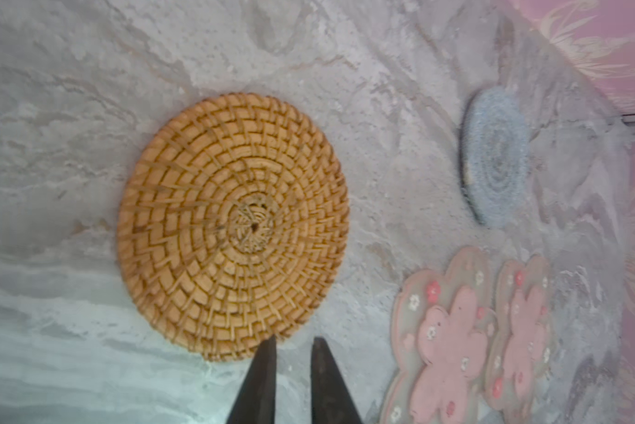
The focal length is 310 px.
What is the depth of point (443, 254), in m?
0.229
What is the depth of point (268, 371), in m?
0.078
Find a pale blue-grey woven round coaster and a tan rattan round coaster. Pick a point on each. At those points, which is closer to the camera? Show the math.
Pale blue-grey woven round coaster: at (493, 128), depth ≈ 25.3 cm
Tan rattan round coaster: at (231, 230), depth ≈ 13.5 cm
Comparison: 13.5 < 25.3
Closer: tan rattan round coaster
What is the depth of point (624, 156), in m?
0.501
